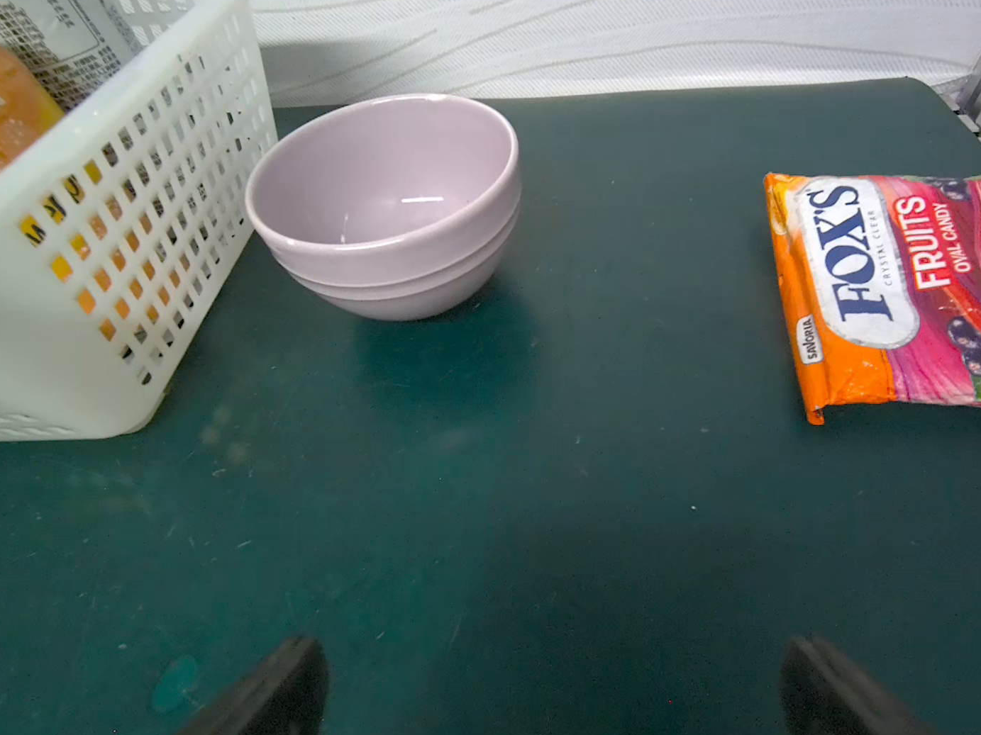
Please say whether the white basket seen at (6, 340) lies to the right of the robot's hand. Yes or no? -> No
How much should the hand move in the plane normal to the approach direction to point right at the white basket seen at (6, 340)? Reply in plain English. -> The alignment correction needed for the white basket seen at (6, 340) in the gripper's frame is 0.189m to the left and 0.029m up.
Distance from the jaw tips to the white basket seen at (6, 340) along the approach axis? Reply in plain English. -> Along the tool axis, the white basket seen at (6, 340) sits beyond the tool tip by 0.093m.
